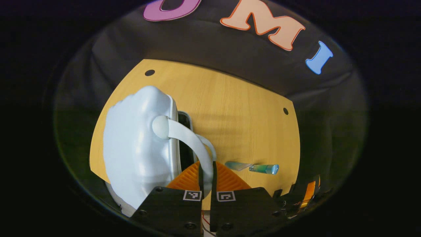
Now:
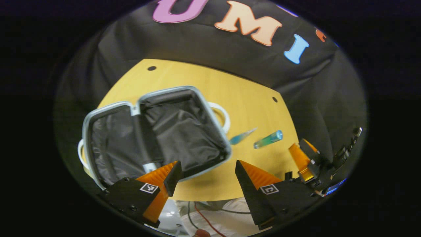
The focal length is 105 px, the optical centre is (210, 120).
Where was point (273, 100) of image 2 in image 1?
[284, 111]
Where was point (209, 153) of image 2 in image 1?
hidden
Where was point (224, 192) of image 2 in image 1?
hidden
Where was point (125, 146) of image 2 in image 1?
hidden
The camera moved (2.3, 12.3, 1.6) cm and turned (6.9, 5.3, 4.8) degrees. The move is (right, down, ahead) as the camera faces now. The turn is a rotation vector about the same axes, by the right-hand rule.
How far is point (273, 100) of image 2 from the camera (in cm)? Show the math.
In image 1: (284, 111)
Lens distortion: too large to triangulate
Estimated depth ≈ 61.2 cm
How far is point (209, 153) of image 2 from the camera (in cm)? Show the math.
In image 1: hidden, so can't triangulate
Estimated depth ≈ 30.0 cm
